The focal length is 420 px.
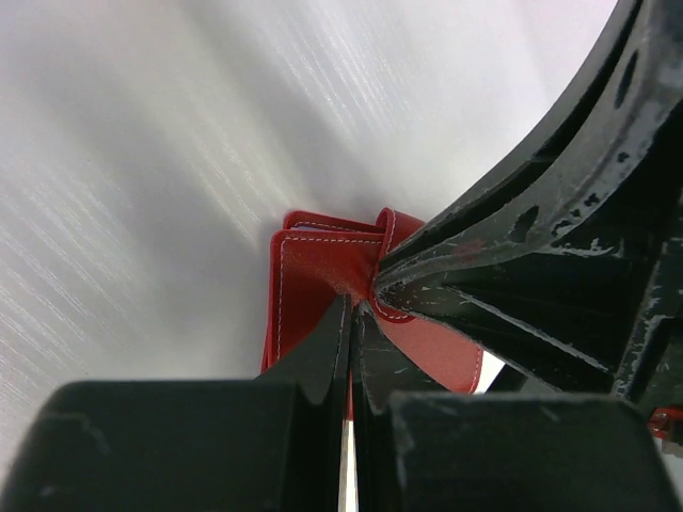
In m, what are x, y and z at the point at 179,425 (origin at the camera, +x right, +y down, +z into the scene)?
(-0.013, 0.013, 0.032)

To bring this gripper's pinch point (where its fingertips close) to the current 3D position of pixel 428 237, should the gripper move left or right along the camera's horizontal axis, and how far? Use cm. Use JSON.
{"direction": "right", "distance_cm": 2.5}

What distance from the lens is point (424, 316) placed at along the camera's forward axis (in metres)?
0.14

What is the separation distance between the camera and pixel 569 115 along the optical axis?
88mm

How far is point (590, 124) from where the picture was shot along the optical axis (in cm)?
7.2

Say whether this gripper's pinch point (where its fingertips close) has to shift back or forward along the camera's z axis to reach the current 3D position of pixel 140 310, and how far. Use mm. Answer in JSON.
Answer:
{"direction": "back", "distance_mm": 22}

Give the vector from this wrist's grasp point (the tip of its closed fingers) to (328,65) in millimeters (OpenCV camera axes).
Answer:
(-8, -90, 5)

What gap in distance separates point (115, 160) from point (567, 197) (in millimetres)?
117

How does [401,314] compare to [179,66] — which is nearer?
[179,66]

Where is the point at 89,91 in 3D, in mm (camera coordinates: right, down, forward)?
(-72, -46, 114)

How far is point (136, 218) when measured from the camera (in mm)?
124

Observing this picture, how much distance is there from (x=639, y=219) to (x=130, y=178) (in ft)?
0.41

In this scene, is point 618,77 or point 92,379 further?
point 92,379

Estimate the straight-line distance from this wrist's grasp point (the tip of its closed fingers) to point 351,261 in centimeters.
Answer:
1.8

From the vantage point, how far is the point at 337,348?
0.316ft

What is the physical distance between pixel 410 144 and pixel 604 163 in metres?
0.13

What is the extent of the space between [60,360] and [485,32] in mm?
218

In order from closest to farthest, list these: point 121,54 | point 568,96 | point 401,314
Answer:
1. point 568,96
2. point 121,54
3. point 401,314

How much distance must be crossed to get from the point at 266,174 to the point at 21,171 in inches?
2.71

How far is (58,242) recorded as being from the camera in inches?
4.49

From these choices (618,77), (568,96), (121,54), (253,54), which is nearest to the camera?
(618,77)

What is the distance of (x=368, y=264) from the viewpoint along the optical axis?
0.16 meters

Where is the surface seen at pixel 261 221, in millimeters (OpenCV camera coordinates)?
(-30, -12, 147)

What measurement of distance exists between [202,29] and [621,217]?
12.7cm

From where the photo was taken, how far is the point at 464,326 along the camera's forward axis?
0.14m

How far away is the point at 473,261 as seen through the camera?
0.10 metres

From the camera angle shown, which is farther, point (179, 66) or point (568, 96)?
point (179, 66)
